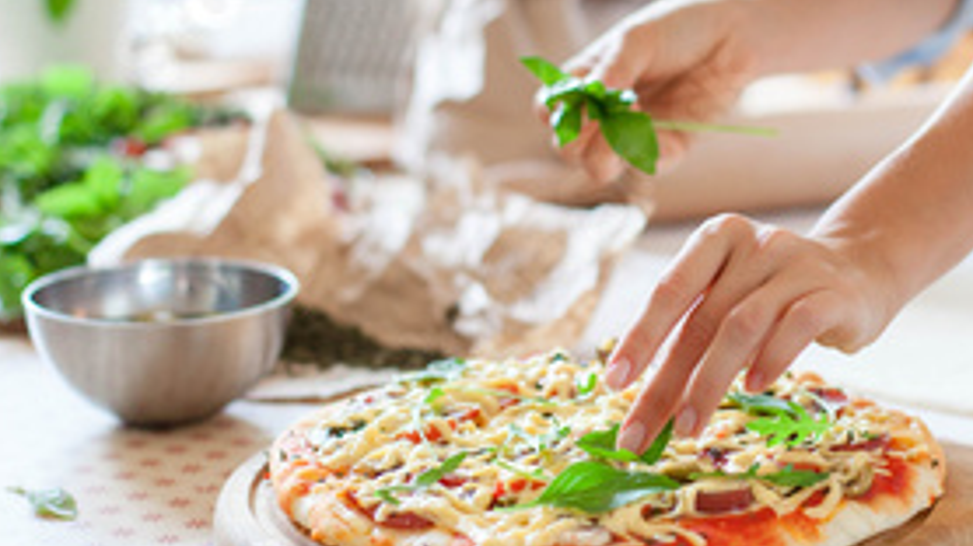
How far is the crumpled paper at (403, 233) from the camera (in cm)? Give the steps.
Opposite edges: (92, 264), (645, 220)
Actual size ≈ 40.1 cm
Size in pixels = √((645 - 92)² + (264 - 220)²) = 555 px
Focal length ≈ 1870 px
Depth = focal length · actual size / size in pixels = 1870 · 40.1 / 555 = 135.1 cm
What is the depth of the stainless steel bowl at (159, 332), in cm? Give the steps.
Opposite edges: (22, 295), (297, 295)
Actual size ≈ 16.4 cm
Size in pixels = 297 - 22 = 275 px
Depth = focal length · actual size / size in pixels = 1870 · 16.4 / 275 = 111.5 cm
